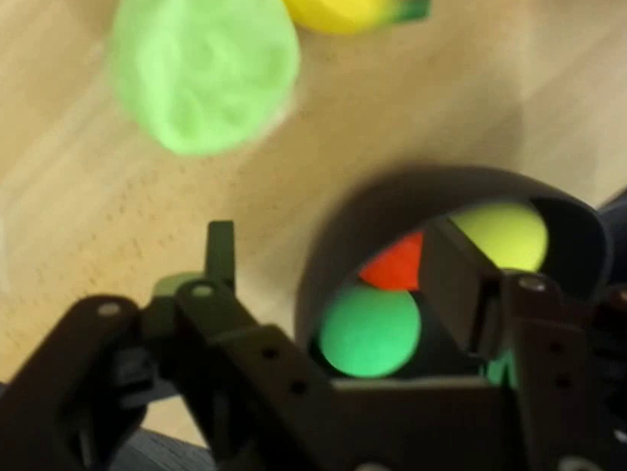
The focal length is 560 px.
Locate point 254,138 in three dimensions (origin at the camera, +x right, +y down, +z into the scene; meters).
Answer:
(-0.028, -0.045, 0.259)

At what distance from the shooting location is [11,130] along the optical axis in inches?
8.50

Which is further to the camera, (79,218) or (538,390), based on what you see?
(79,218)

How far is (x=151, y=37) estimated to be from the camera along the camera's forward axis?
0.17 meters

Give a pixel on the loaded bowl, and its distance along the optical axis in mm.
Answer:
(360, 230), 268 mm

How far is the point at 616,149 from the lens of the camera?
354mm

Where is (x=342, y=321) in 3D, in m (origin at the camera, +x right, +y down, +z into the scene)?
(0.015, 0.046, 0.302)

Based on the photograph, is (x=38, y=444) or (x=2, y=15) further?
(x=2, y=15)

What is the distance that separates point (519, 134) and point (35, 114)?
24.6 cm

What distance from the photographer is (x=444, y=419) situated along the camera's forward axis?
0.09 metres

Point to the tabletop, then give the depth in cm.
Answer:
(10, 155), 22.2 cm

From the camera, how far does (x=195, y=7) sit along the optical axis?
0.565 ft

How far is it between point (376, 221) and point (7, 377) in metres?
0.23

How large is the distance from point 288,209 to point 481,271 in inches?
6.67

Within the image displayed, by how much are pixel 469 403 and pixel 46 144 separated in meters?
0.20

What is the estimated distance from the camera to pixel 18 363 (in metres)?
0.30

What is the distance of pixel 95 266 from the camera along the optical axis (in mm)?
273

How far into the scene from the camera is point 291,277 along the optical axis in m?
0.33

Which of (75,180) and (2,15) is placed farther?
(75,180)
